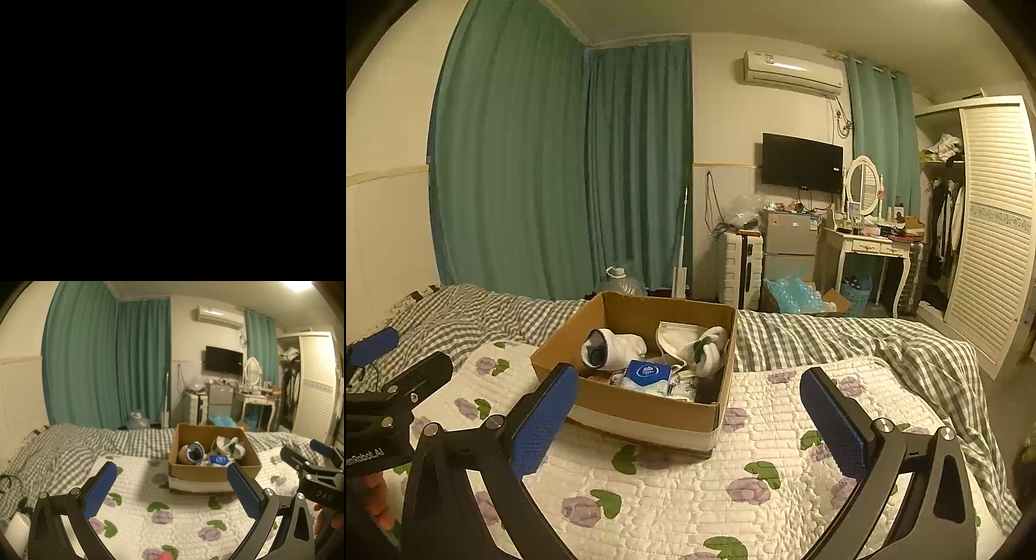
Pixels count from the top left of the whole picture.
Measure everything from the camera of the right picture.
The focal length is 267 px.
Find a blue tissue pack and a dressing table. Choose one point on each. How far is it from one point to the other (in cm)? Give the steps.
Blue tissue pack: at (648, 373), depth ~ 29.9 cm
Dressing table: at (873, 249), depth ~ 167.1 cm
Gap across the image ~ 151.2 cm
Depth gap = 167.1 - 29.9 = 137.2 cm
Straight-line distance = sqrt(gap across the image**2 + depth gap**2) = sqrt(151.2**2 + 137.2**2) = 204.2 cm
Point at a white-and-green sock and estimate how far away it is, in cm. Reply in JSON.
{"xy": [711, 349], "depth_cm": 33.2}
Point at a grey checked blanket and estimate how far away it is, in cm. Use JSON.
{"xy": [842, 340], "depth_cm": 46.0}
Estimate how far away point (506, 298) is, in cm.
65.0
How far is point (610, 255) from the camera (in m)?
2.302
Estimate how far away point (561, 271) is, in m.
1.775
